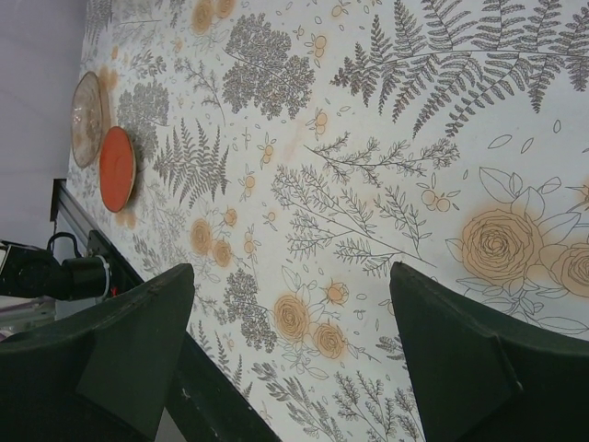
Q: Please tell me the depth of the spot at (80,115) as seen from the camera.
A. 15.4in
B. 24.8in
C. 64.0in
D. 39.8in
A: B
Q: Camera distance of the spot at (207,238)?
A. 8.2in
B. 15.2in
A: B
Q: what's the real distance the spot at (206,177) to the spot at (207,238)
A. 2.5in
B. 1.4in
C. 0.8in
D. 4.5in
A: A
Q: Which of the two, the spot at (262,197) or the spot at (48,329), is further from the camera?
A. the spot at (48,329)
B. the spot at (262,197)
A: B
